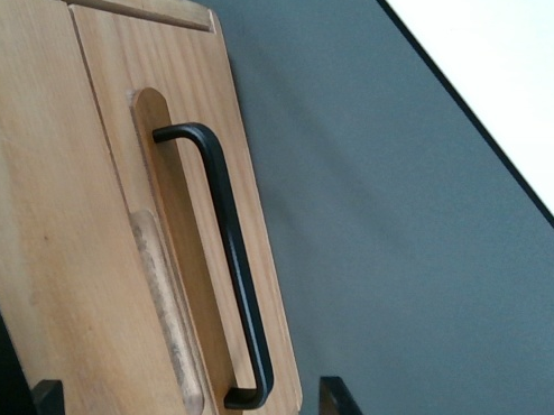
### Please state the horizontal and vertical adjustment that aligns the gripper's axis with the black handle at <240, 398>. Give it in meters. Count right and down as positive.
[0.025, 0.058]

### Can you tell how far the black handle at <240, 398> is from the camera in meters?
0.260

